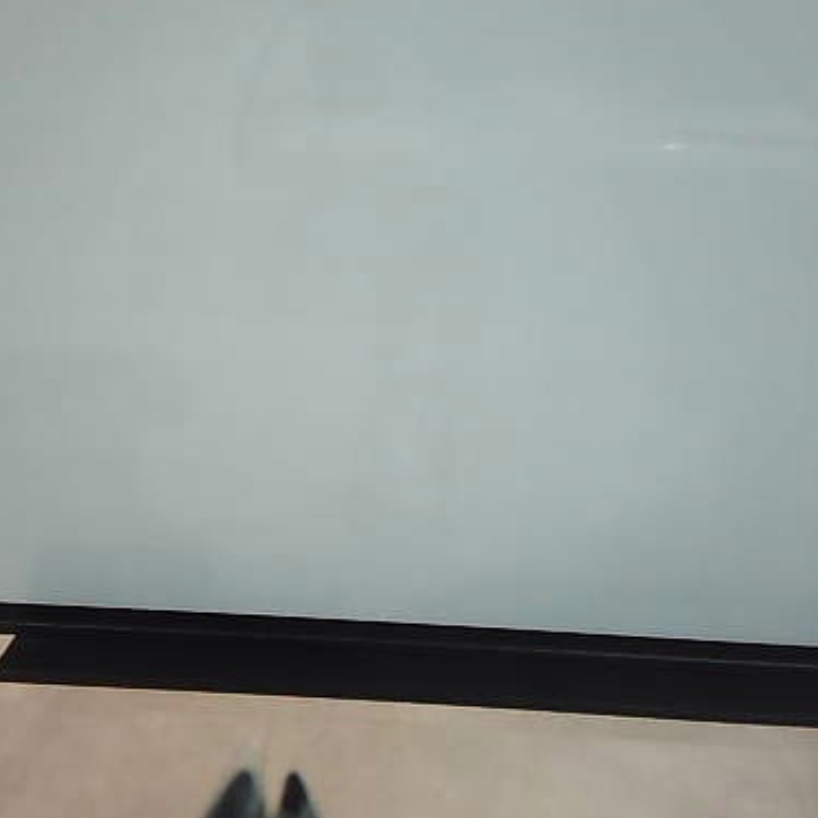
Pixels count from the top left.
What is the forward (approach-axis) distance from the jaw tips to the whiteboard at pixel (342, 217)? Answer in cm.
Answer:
roughly 44.1 cm
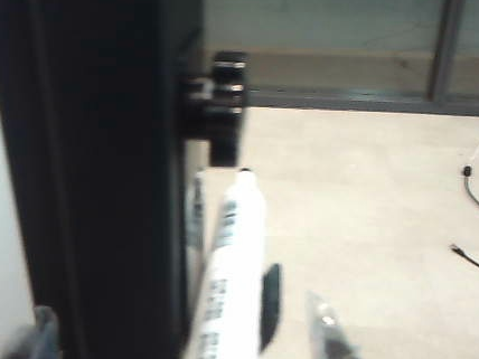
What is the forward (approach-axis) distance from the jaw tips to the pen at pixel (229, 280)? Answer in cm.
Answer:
roughly 1.8 cm
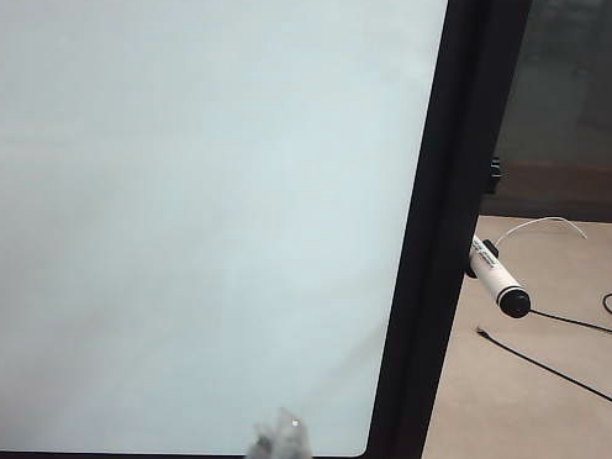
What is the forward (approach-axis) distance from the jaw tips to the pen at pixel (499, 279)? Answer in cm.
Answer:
roughly 17.4 cm
